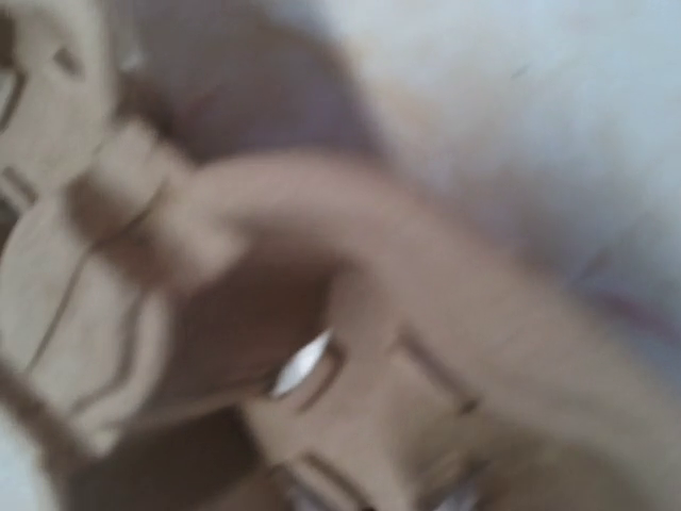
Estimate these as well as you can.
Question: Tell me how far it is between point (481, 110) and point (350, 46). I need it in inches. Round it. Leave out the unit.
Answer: 1

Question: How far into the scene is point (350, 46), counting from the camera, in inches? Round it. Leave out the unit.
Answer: 4

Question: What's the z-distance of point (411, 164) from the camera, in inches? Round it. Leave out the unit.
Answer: 4

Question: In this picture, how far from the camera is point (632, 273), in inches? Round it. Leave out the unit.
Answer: 4

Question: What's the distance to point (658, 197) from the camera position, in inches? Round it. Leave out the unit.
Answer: 4

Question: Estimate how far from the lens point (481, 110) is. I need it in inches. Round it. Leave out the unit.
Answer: 4

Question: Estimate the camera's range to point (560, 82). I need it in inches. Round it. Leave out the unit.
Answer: 4

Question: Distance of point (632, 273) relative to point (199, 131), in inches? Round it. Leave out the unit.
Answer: 4

